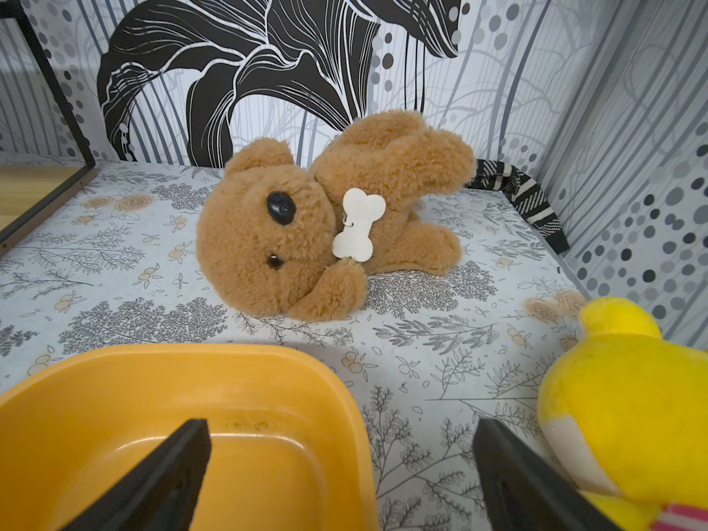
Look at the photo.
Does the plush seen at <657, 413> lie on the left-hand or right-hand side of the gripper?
Right
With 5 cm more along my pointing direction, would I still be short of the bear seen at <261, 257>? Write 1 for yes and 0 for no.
1
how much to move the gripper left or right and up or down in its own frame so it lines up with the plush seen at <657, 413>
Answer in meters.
0.141 m right; 0.027 m down
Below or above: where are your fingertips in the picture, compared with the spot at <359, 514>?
Above
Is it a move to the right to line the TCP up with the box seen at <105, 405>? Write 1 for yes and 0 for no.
0
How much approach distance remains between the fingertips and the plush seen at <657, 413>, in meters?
~0.030 m
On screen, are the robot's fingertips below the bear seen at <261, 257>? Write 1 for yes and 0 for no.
1
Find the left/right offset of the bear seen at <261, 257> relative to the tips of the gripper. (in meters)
0.056 m left
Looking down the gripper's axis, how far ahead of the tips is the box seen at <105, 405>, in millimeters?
~44 mm
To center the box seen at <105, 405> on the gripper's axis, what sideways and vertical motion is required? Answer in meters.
0.124 m left; 0.042 m down
